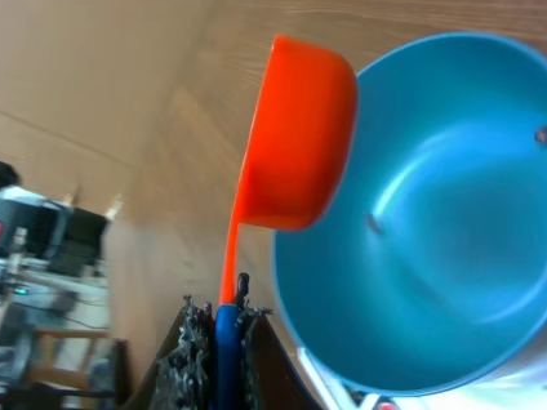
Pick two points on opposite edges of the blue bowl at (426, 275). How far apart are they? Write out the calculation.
Physical size ≈ 15.2 cm
Edge pixels: (356, 386), (533, 49)
Size in pixels = √((533 − 356)² + (386 − 49)²) = 381 px
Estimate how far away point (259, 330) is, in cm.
7.8
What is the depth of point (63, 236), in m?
3.424
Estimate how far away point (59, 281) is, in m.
3.160
